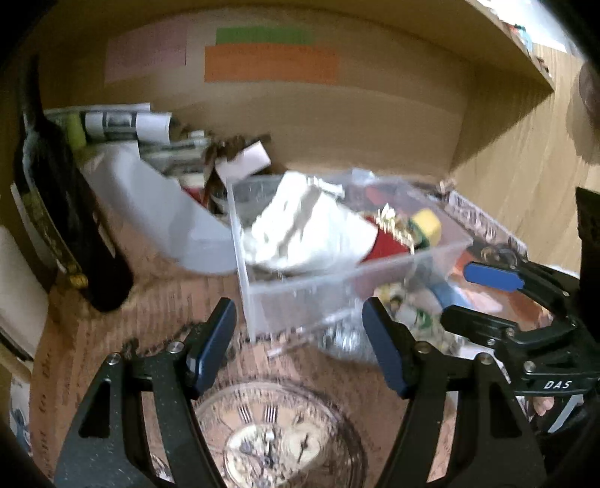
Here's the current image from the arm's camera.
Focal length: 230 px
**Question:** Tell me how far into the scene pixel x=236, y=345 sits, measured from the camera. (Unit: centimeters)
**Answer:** About 18.3 centimeters.

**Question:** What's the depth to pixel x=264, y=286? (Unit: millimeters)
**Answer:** About 142 millimeters.

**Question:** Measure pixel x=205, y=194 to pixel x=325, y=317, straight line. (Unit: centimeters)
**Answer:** About 21.7 centimeters.

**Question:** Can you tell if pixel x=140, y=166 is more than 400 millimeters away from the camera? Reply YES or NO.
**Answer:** NO.

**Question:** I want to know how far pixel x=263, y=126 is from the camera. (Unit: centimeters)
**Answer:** About 33.2 centimeters.

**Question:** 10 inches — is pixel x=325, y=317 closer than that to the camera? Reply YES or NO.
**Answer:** YES.

